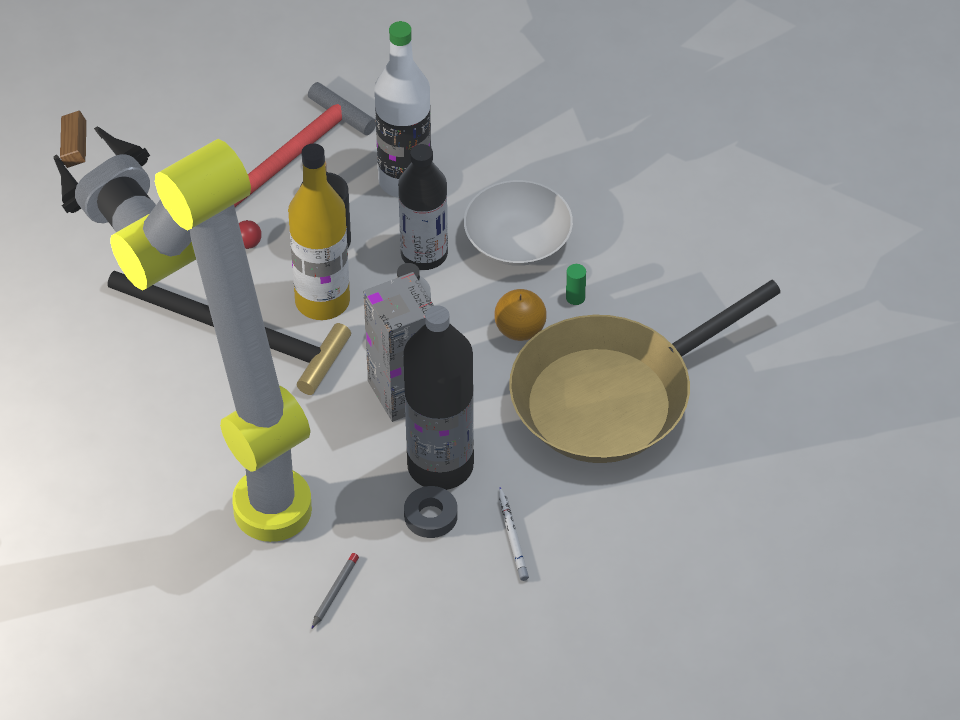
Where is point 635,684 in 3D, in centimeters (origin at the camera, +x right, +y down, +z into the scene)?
(19.5, 40.7, 408.6)

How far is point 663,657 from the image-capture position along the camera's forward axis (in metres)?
4.111

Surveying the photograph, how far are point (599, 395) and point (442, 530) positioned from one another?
1.009ft

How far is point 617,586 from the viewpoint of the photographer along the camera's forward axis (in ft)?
13.708

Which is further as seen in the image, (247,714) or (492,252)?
(492,252)

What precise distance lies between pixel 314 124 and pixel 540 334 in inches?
20.06

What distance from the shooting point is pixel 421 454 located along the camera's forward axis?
422.3cm

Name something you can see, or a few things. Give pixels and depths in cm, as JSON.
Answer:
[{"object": "marker", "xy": [513, 536], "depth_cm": 421.3}, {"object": "pen", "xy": [335, 589], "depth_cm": 416.4}]

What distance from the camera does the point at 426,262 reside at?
4.494 meters

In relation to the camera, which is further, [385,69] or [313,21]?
[313,21]

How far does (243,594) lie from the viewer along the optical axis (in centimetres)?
417.2

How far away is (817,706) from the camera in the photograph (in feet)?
13.338

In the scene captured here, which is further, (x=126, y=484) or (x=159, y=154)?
(x=159, y=154)

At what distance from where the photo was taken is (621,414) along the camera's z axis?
434.5 cm

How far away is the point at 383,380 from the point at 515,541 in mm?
287

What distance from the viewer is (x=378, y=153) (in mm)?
4550

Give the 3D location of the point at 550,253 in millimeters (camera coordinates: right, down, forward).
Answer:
(97, -146, 4473)

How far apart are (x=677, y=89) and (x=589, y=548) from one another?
821 mm
